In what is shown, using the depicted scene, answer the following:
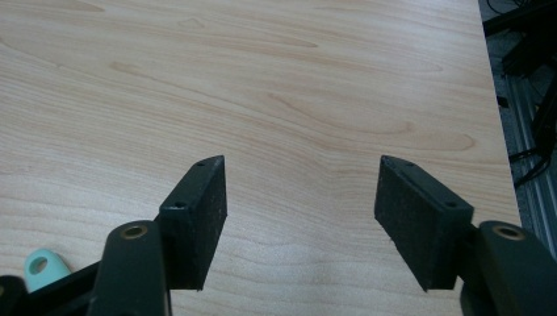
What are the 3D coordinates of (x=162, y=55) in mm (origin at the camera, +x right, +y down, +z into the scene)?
(-86, -75, 211)

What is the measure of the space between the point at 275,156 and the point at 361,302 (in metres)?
0.092

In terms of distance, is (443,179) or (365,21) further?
(365,21)

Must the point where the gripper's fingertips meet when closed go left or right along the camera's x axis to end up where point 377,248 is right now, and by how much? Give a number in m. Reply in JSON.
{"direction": "right", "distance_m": 0.045}

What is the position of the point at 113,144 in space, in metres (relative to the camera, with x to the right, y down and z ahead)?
(-0.101, -0.008, 0.174)

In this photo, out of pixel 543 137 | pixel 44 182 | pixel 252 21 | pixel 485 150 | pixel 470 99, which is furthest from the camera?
pixel 543 137

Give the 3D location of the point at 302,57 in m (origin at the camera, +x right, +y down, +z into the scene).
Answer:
(0.019, -0.077, 0.218)

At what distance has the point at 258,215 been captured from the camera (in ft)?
0.522

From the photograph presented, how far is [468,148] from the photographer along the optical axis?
18.9 centimetres

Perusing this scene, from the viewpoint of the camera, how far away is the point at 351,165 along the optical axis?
177mm

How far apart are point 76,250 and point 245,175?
0.094 m

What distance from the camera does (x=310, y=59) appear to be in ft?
0.713

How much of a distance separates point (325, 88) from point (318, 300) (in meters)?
0.137

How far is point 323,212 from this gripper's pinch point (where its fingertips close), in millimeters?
58

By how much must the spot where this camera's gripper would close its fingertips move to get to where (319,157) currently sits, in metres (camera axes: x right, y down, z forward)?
(0.017, -0.007, 0.066)

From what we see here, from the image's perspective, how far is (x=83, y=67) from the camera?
20.2cm

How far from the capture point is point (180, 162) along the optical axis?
0.563 ft

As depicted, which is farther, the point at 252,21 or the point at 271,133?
the point at 252,21

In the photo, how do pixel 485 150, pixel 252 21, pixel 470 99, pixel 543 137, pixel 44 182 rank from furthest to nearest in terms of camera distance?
pixel 543 137 > pixel 252 21 > pixel 470 99 > pixel 485 150 > pixel 44 182

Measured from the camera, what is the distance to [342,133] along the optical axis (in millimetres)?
188

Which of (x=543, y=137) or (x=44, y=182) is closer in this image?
(x=44, y=182)

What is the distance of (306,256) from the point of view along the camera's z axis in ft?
0.494

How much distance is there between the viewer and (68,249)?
0.145m

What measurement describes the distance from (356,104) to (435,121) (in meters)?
0.056

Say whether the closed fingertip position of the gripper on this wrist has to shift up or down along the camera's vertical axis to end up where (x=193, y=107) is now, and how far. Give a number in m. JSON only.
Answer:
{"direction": "up", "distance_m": 0.040}

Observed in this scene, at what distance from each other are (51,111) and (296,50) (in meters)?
0.173

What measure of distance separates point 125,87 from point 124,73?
0.014 metres
